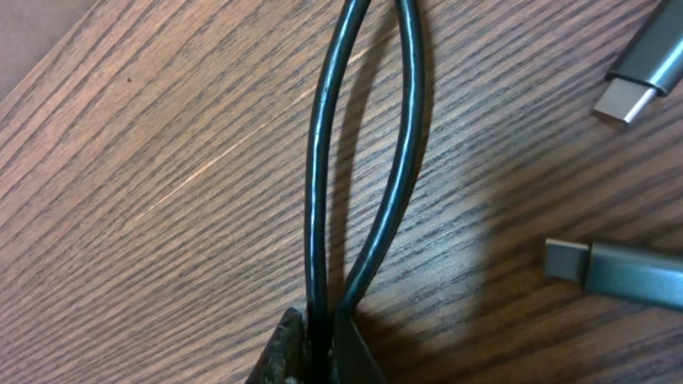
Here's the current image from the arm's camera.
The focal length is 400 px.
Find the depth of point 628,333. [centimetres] 8.1 centimetres
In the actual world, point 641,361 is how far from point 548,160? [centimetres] 4.3 centimetres
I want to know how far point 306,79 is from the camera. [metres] 0.110 metres
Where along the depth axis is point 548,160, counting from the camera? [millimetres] 88 millimetres
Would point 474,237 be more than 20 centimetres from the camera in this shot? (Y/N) N
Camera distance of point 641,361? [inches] 3.1 inches
